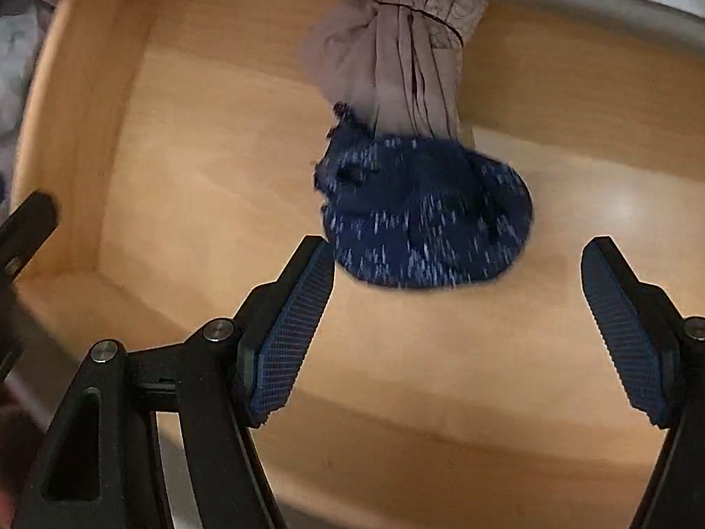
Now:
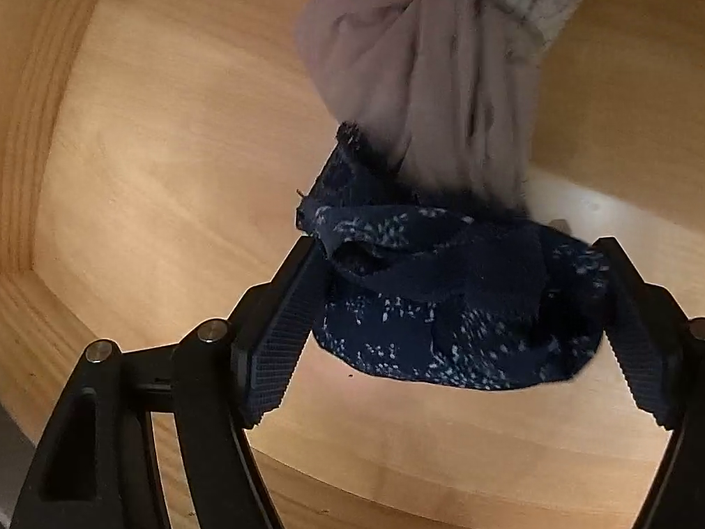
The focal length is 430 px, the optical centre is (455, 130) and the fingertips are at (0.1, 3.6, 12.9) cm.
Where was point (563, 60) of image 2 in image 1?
[486, 48]
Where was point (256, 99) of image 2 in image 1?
[276, 105]
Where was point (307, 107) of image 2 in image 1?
[313, 106]
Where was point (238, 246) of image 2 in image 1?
[272, 213]
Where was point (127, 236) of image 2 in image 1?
[182, 222]
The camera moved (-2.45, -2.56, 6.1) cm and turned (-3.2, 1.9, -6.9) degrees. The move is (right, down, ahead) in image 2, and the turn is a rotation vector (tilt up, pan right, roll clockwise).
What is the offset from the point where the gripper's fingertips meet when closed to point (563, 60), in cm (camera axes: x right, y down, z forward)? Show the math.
In image 1: (486, 48)
Lens distortion: small
With the camera's turn undone = (486, 48) rotated by (3.2, -1.9, 6.9) degrees = (483, 27)
Parallax in x = 483 - 563 = -80 px
Pixels from centre = 483 - 455 = 28 px
Depth = (focal length · move right - pixels from centre · move ahead) / parallax = (430 · (-2.45) - 28 · 6.1) / (-80) = (-1053.5 - 170.8) / (-80) = -1224.3 / (-80) = 15.3 cm
Right of the camera ≈ 3.9 cm
Down from the camera ≈ -2.6 cm
Offset = (right, down, depth) - fingertips = (3.9, -2.6, 15.3) - (0.1, 3.6, 12.9) = (3.8, -6.2, 2.4) cm
Would closing now pinch that exact spot? no
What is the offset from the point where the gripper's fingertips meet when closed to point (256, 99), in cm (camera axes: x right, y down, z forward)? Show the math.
In image 1: (276, 105)
Lens distortion: large, but it has little effect on this depth
With the camera's turn undone = (276, 105) rotated by (3.2, -1.9, 6.9) degrees = (264, 58)
Parallax in y = 58 - 99 = -41 px
Pixels from centre = 58 - 130 = -72 px
Depth = (focal length · move down - pixels from centre · move ahead) / parallax = (430 · (-2.56) - (-72) · 6.1) / (-41) = (-1100.8 - (-439.2)) / (-41) = -661.6 / (-41) = 16.1 cm
Right of the camera ≈ -8.1 cm
Down from the camera ≈ -1.3 cm
Offset = (right, down, depth) - fingertips = (-8.1, -1.3, 16.1) - (0.1, 3.6, 12.9) = (-8.2, -4.9, 3.2) cm
Would closing now pinch that exact spot? no
